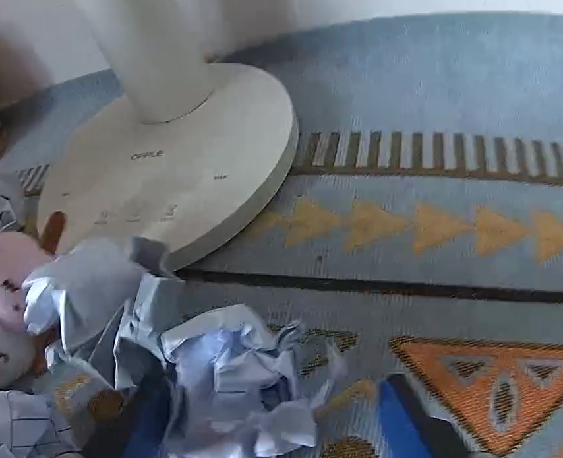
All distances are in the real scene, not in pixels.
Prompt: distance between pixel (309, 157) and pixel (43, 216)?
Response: roughly 0.151 m

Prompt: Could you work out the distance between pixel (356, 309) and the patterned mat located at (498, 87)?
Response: Close to 0.153 m.

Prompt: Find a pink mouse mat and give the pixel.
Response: I can't find the pink mouse mat in this picture.

